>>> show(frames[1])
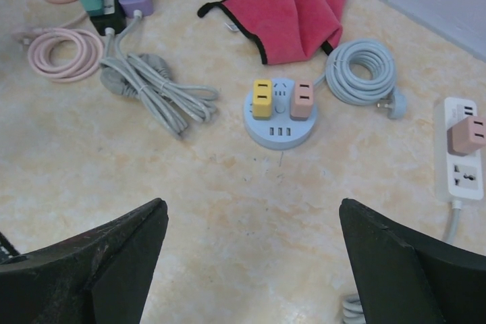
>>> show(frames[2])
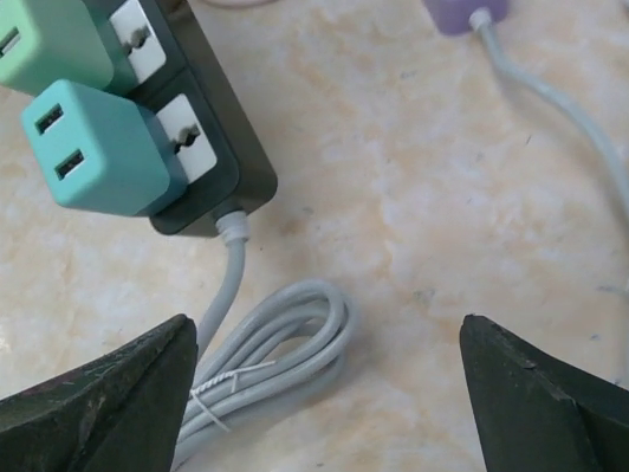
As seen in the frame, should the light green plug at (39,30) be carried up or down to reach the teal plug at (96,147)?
down
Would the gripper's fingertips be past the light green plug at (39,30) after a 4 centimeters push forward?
no
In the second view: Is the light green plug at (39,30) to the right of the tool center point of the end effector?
no
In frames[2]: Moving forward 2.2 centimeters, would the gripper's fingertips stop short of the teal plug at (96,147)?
yes
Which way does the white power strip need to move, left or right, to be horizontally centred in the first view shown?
left
